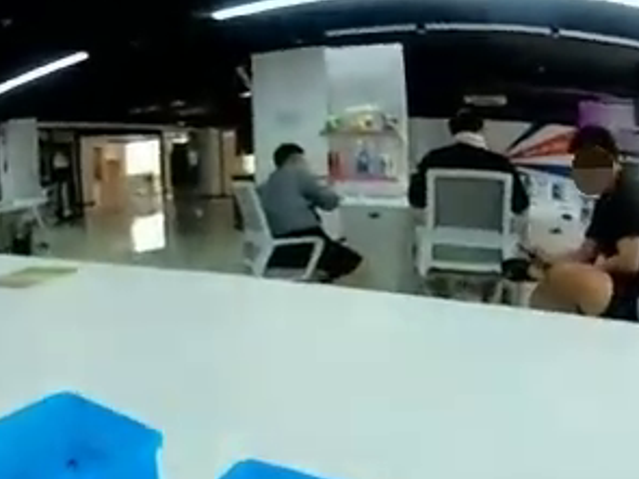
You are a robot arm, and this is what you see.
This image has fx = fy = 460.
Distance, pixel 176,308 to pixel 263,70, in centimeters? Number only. 405.5
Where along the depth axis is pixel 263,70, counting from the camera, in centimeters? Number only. 435.1
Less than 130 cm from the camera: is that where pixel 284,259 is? no
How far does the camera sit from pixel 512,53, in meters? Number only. 4.625
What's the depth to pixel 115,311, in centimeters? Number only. 71.5
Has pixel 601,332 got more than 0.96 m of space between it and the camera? no
